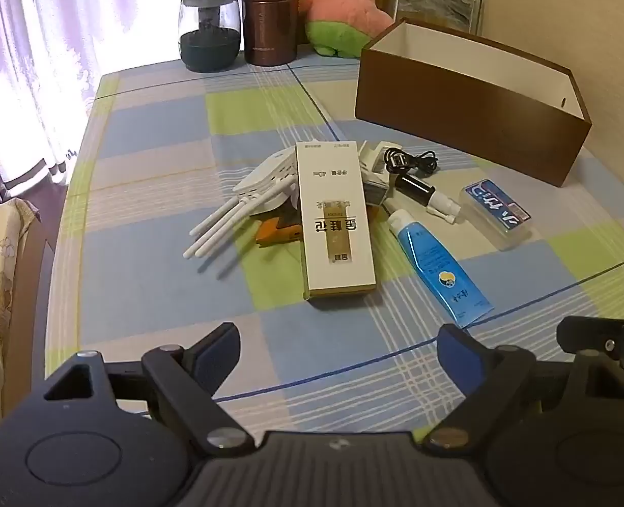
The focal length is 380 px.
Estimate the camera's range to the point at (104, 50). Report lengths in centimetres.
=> Estimated at 126.4 centimetres.
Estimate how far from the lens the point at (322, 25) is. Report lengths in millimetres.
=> The depth is 653 millimetres.
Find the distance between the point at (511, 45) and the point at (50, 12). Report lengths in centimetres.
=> Roughly 162.5 centimetres.
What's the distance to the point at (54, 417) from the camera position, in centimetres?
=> Its depth is about 6.0 centimetres.
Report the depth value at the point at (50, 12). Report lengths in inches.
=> That's 40.0 inches.
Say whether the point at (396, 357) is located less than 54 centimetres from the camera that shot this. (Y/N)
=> Y
